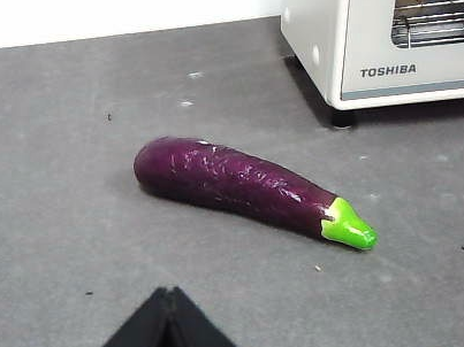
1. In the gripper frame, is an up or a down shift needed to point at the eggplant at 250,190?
down
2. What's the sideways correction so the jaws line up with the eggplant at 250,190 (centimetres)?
5.1 right
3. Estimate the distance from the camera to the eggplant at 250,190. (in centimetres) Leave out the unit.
33.1
